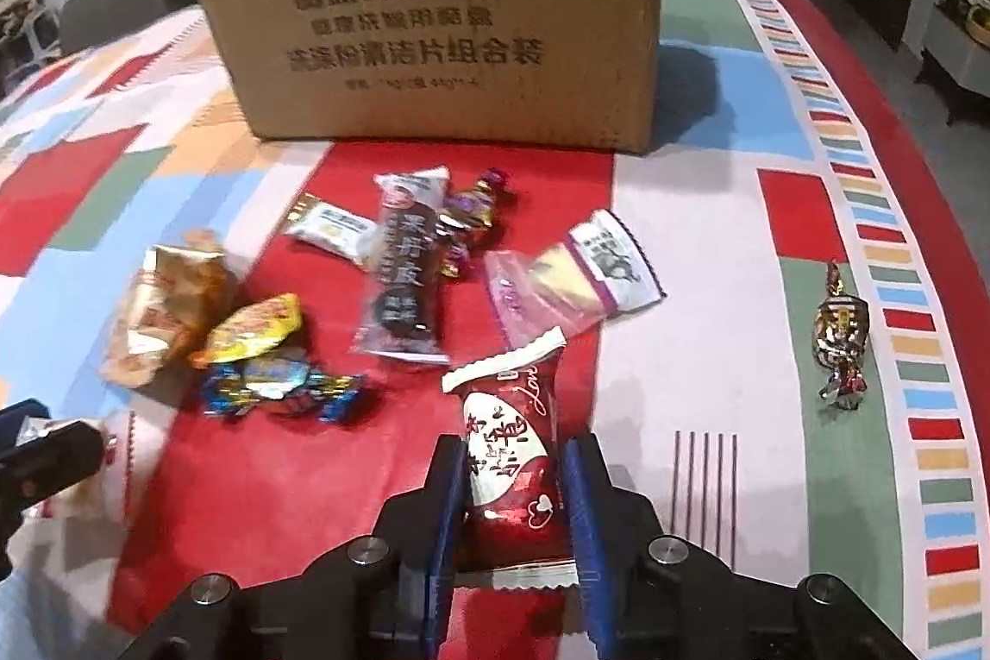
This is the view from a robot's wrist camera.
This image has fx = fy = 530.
<question>From this photo, how wide is the stray candy seen at [466, 216] (cm)? Leave out the unit.</question>
<answer>2.1</answer>
<question>How far would I have to move to get from the stray candy seen at [466, 216] to the red pouch seen at [515, 527] in a straight line (cm)? Leave out the unit.</question>
<answer>13.4</answer>
<question>Which has the lower depth value, the stray candy seen at [466, 216] or the red pouch seen at [515, 527]?</question>
<answer>red pouch</answer>
